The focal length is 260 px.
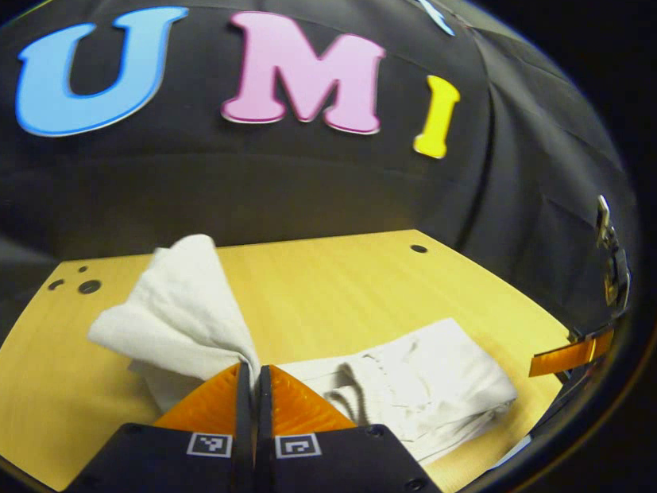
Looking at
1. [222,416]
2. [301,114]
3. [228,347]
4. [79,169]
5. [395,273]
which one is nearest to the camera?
[222,416]

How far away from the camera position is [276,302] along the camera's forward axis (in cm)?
41.4

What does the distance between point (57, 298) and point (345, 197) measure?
0.672 m

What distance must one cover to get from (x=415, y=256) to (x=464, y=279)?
0.525 ft

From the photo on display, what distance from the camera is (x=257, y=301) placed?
0.405 m

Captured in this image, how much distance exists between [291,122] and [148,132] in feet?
0.768

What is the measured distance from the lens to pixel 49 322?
218 millimetres

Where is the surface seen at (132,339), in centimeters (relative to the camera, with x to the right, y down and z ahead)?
(-11.2, 6.5, 10.8)

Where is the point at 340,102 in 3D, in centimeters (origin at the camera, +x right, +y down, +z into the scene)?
(4.2, -29.8, 40.2)

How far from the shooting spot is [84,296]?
1.008ft

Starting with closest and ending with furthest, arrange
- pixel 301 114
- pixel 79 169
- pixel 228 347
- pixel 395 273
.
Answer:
pixel 228 347 → pixel 79 169 → pixel 301 114 → pixel 395 273

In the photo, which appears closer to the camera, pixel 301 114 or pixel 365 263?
pixel 301 114

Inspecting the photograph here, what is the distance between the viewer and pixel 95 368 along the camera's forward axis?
193 millimetres

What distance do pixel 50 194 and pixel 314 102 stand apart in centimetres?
49.6

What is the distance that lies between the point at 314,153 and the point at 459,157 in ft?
1.758

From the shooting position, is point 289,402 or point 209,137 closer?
point 289,402

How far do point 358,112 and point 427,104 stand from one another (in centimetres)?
23.6

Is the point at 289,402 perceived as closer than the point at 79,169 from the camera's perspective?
Yes

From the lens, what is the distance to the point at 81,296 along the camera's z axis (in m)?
0.304

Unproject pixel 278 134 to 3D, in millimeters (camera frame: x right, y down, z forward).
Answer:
(-73, -216, 390)

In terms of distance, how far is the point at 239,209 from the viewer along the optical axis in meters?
0.450

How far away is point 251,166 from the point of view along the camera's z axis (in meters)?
0.401

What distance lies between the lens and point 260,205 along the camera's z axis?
0.466 m
